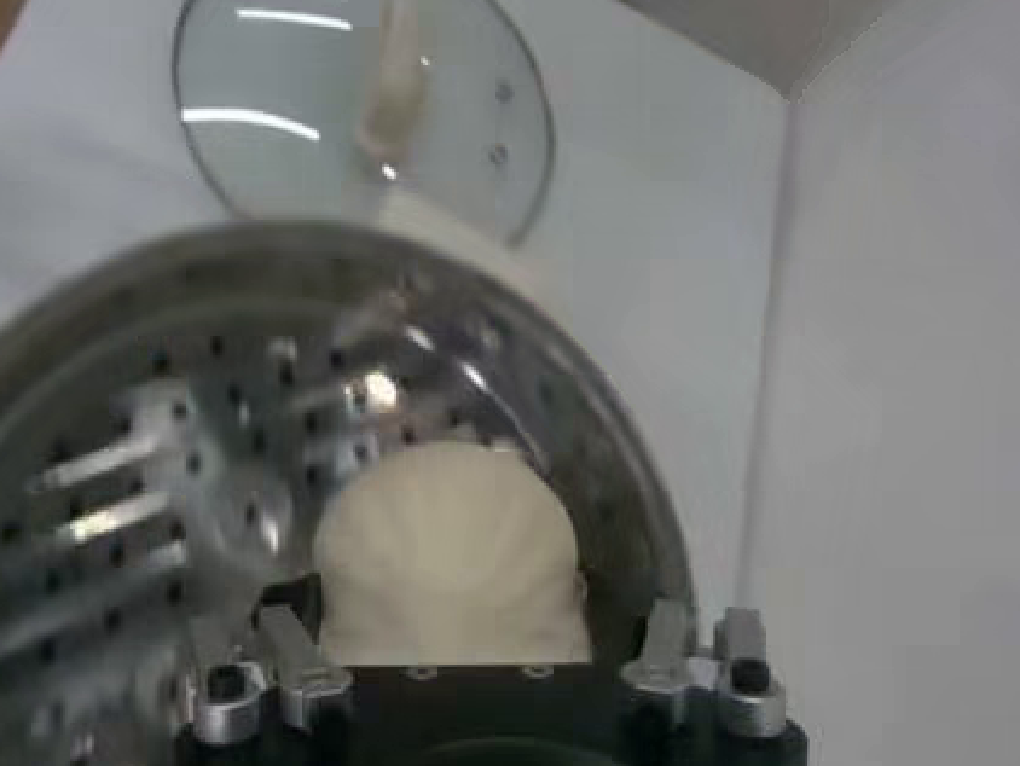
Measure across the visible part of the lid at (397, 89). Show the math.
Real size ≈ 28.5 cm
Edges: (175, 68), (546, 103)
Apparent size = √((546 − 175)² + (103 − 68)²) = 373 px
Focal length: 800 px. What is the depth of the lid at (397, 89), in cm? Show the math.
Depth = focal length × real size ÷ apparent size = 800 × 28.5 ÷ 373 = 61.1 cm
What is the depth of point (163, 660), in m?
0.316
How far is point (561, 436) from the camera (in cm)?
34.6
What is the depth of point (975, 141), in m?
0.556
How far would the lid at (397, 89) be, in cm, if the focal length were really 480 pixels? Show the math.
Depth = focal length × real size ÷ apparent size = 480 × 28.5 ÷ 373 = 36.7 cm
